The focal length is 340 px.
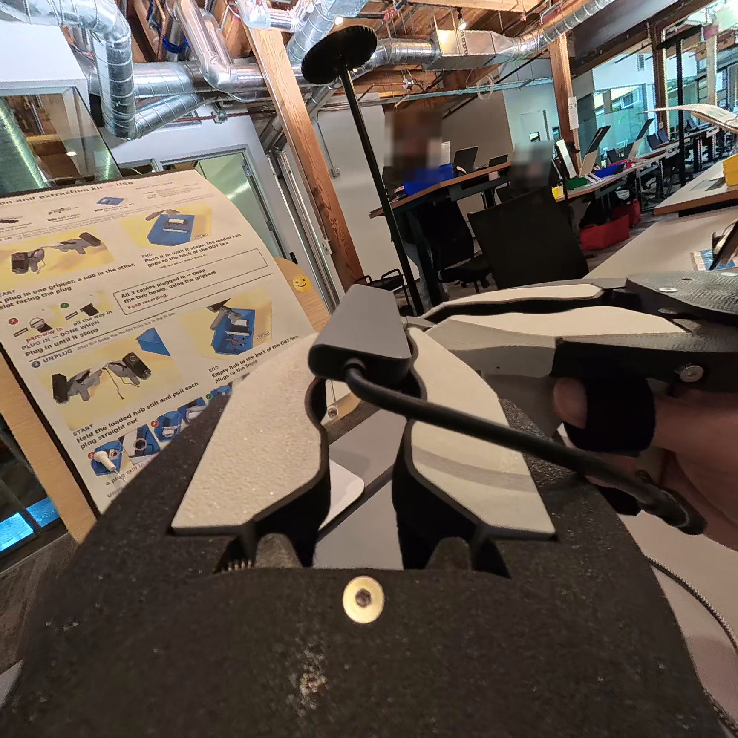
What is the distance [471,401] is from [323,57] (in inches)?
86.19

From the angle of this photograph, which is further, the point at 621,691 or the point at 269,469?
the point at 269,469

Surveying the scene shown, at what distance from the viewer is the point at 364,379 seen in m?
0.09

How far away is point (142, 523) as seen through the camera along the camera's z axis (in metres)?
0.06

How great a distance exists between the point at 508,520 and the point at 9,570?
3.15 m

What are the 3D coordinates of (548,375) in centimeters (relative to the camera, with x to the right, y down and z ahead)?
(6.4, 0.2, 12.4)

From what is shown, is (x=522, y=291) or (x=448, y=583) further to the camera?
(x=522, y=291)

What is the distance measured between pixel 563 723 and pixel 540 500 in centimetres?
3.4

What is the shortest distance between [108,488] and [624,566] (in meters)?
0.40

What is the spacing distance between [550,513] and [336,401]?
0.39 meters

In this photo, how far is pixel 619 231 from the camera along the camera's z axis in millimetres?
3919

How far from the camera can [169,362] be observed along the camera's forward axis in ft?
1.23

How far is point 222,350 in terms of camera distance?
0.40 meters

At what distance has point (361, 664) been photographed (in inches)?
1.75

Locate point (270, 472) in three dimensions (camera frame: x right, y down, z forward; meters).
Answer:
(-0.021, 0.021, 0.073)

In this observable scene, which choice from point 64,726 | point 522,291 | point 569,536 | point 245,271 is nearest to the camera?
point 64,726

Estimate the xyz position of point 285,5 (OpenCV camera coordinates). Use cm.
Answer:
(-64.9, -283.6, 257.7)

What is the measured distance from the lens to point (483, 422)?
0.07 meters

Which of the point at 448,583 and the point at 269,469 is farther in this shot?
the point at 269,469

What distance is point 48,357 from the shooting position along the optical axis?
331mm

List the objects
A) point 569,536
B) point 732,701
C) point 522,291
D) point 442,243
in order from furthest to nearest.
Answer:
point 442,243
point 732,701
point 522,291
point 569,536

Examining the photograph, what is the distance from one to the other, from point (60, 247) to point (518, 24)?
22.582ft

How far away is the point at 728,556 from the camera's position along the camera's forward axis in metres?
0.28
